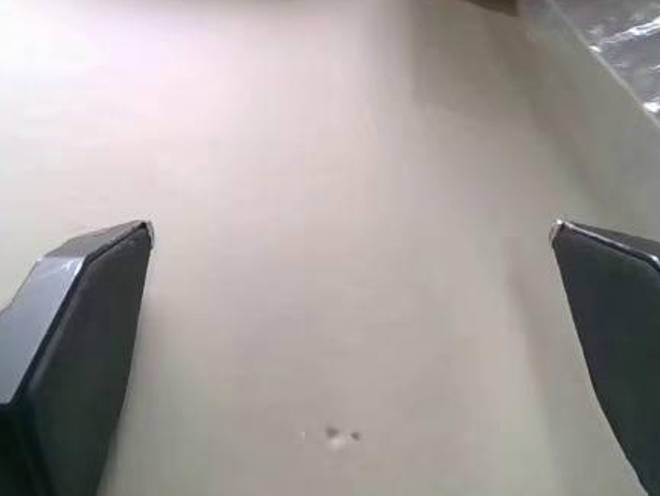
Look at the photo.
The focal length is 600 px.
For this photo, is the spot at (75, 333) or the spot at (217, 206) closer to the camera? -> the spot at (75, 333)
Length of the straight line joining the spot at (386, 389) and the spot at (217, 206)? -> 5.0 cm
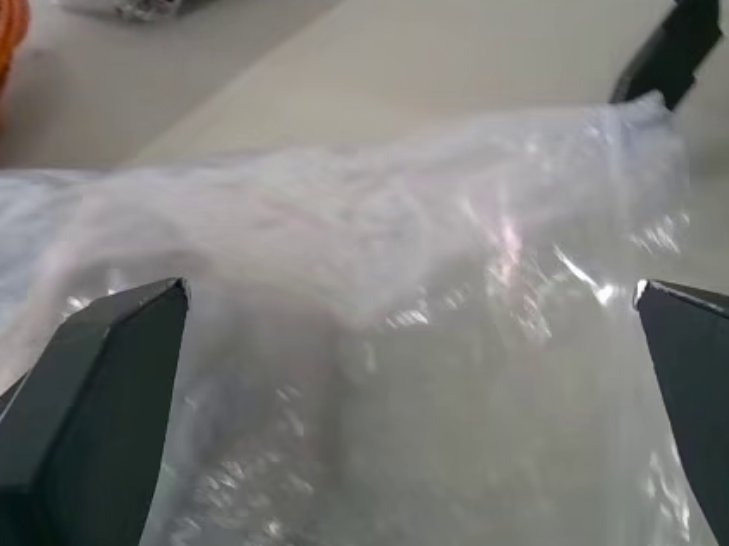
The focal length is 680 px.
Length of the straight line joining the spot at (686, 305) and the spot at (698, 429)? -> 1.7 cm
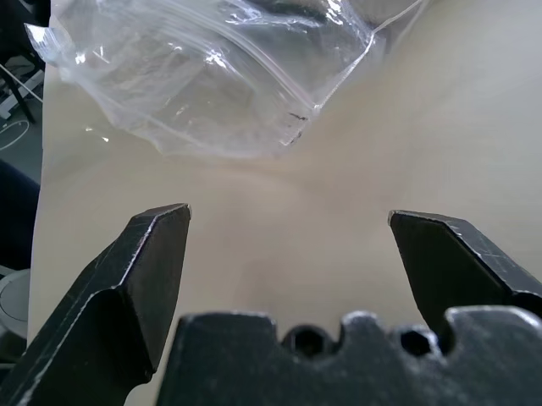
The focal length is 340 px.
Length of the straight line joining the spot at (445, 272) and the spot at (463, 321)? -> 2.4 cm
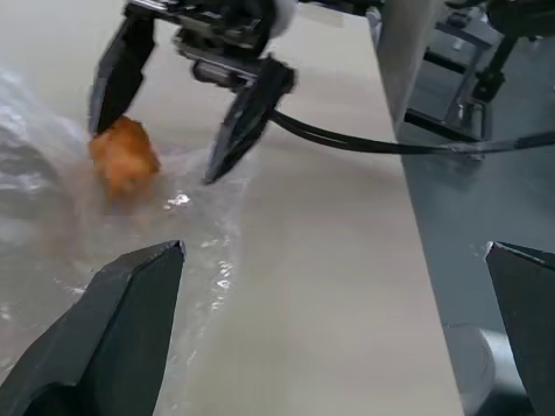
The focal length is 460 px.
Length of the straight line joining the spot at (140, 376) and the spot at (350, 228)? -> 20.2 cm
